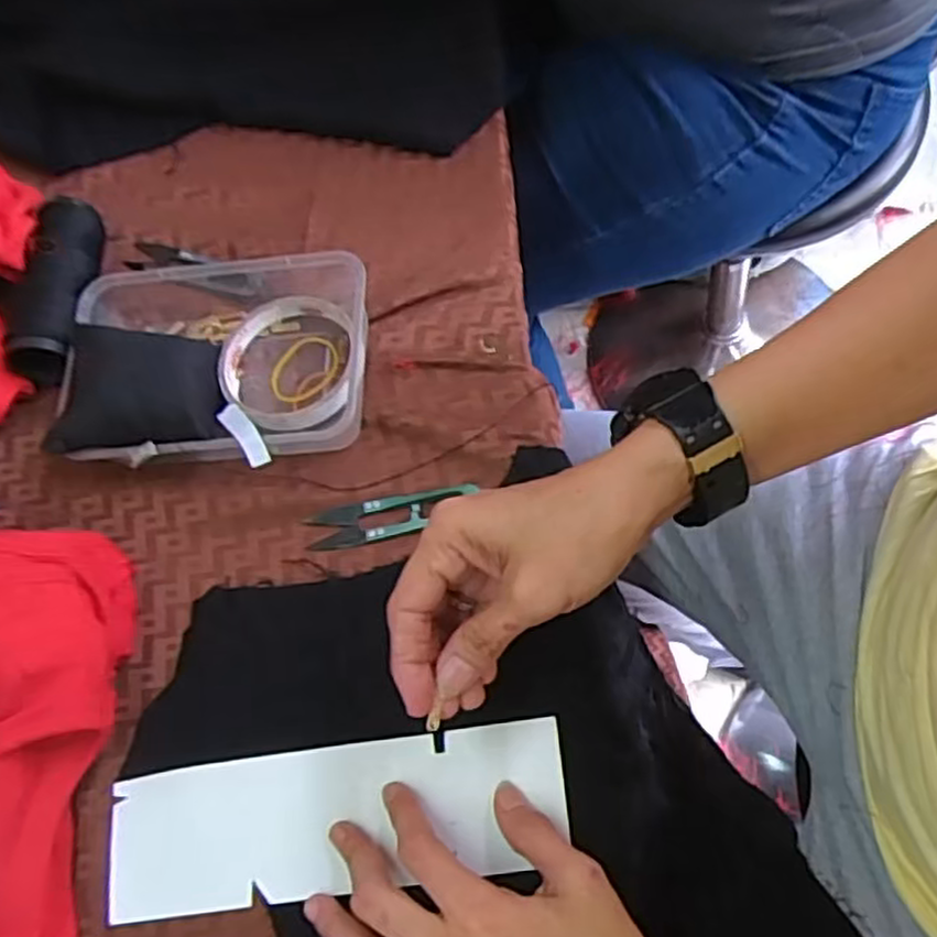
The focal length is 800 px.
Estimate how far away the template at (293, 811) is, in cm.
39.5
